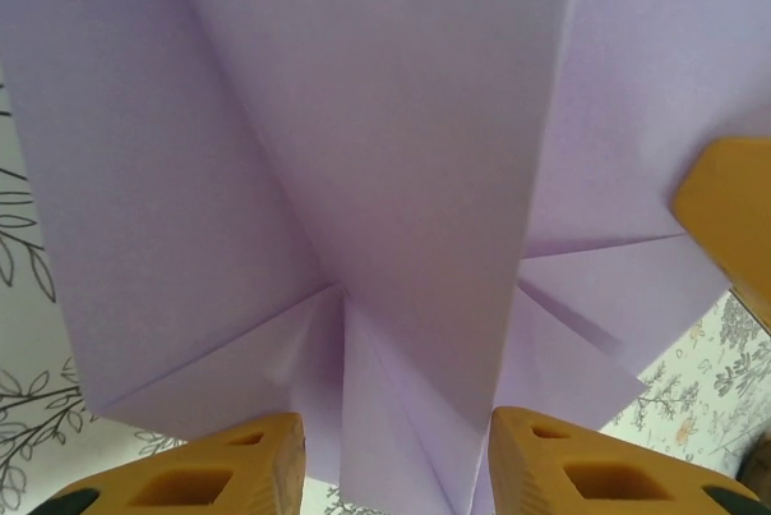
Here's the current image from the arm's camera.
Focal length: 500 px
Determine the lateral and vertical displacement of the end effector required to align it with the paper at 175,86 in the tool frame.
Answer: left: 0.036 m / up: 0.060 m
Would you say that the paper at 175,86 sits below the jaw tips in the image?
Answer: no
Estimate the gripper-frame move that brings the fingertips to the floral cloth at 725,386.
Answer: right: 0.192 m / down: 0.124 m / forward: 0.158 m
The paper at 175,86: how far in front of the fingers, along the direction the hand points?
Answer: ~0.014 m
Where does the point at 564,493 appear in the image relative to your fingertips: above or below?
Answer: below
